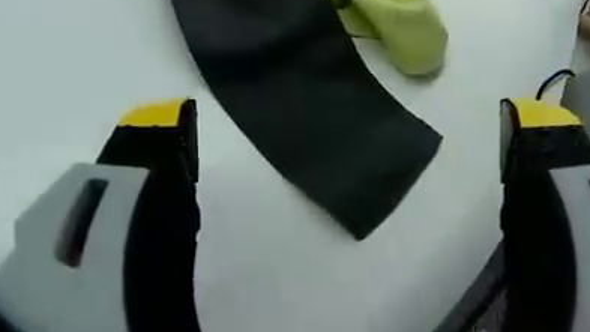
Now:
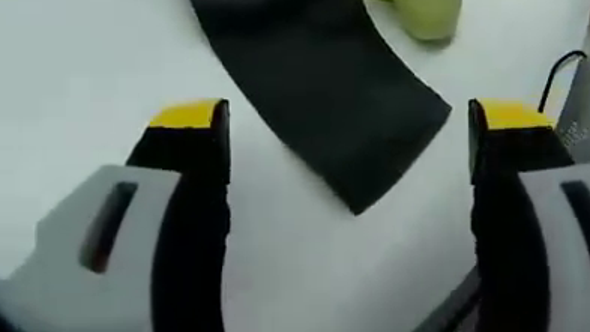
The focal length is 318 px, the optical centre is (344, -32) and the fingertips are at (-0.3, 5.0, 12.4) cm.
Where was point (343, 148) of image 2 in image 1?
[341, 184]
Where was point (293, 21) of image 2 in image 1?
[286, 66]
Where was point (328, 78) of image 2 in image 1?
[323, 117]
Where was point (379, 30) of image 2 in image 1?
[369, 68]
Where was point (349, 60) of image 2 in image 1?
[341, 100]
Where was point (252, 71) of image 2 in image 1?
[252, 113]
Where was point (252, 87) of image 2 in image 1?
[253, 129]
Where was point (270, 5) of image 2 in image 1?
[264, 49]
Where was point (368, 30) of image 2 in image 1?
[359, 69]
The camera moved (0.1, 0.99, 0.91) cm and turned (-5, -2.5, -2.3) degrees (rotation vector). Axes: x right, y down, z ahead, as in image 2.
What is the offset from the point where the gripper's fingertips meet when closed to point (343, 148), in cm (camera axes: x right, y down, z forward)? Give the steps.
Match in image 1: (341, 184)
Lens distortion: too large to triangulate
Depth by eye ≈ 13.5 cm
Right of the camera ≈ -0.1 cm
Down from the camera ≈ 8.7 cm
From the fingertips = (right, down, depth) − fingertips = (-0.1, 8.7, 13.5) − (-0.3, 5.0, 12.4) = (0.2, 3.7, 1.1) cm
Is that point where the fingertips would close? no
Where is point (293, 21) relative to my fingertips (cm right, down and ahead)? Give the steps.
Match in image 1: (286, 66)
Lens distortion: too large to triangulate
Depth by eye ≈ 18.2 cm
Right of the camera = (x − centre x) × depth / focal length = (293 − 344) × 18.2 / 318 = -2.9 cm
Down from the camera = (y − centre y) × depth / focal length = (21 − (-32)) × 18.2 / 318 = 3.0 cm
From the fingertips = (right, down, depth) − fingertips = (-2.9, 3.0, 18.2) − (-0.3, 5.0, 12.4) = (-2.6, -2.0, 5.8) cm
Is that point where the fingertips would close? no
